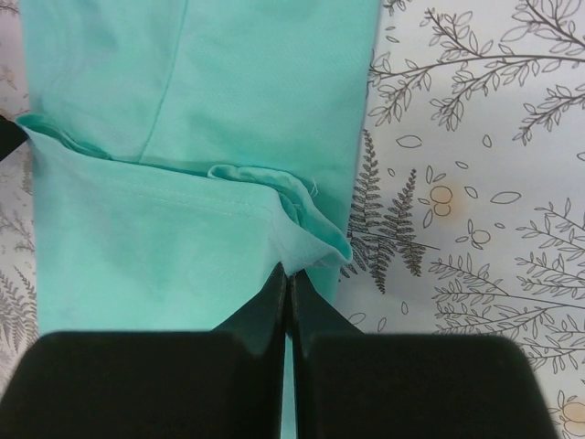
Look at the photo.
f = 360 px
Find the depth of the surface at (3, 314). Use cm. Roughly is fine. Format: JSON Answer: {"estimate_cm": 34}
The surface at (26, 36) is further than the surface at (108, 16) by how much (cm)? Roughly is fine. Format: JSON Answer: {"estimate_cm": 4}
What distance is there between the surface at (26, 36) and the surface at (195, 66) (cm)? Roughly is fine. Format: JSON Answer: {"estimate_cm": 15}
